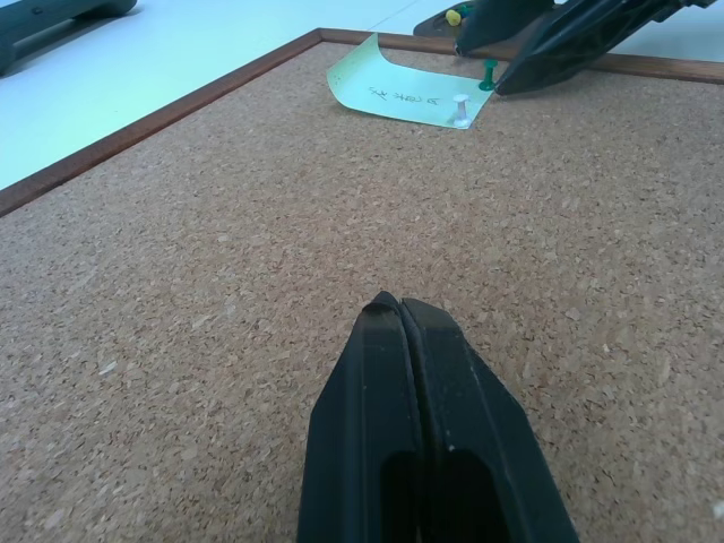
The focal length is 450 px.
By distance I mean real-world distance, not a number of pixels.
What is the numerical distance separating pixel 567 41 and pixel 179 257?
17.3cm

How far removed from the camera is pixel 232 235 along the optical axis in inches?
5.94

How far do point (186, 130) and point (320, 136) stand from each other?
72mm

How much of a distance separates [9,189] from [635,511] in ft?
0.800

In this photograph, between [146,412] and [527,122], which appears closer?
[146,412]

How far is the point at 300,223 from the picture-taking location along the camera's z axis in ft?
0.496

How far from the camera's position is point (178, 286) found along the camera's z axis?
0.136 metres

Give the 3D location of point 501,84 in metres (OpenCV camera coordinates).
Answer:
(0.062, -0.085, 0.197)

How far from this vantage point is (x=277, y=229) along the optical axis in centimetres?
15.1

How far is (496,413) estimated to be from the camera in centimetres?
6.6

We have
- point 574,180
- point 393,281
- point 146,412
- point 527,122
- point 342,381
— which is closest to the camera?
point 342,381

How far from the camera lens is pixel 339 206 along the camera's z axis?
0.511 ft

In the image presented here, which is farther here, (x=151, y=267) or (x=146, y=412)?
(x=151, y=267)

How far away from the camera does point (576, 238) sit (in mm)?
131

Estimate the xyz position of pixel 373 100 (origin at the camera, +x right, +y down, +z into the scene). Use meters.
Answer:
(0.005, -0.084, 0.213)

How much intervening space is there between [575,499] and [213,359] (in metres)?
0.087

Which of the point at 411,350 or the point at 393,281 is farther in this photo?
the point at 393,281

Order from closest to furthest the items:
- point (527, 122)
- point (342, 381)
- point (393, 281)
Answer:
point (342, 381), point (393, 281), point (527, 122)

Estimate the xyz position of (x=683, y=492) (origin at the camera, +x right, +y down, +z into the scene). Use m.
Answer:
(0.059, 0.041, 0.081)

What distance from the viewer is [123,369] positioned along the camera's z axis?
0.115 m

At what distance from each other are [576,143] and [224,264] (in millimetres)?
137

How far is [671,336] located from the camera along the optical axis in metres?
0.105

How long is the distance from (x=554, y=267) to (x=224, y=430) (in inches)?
3.77
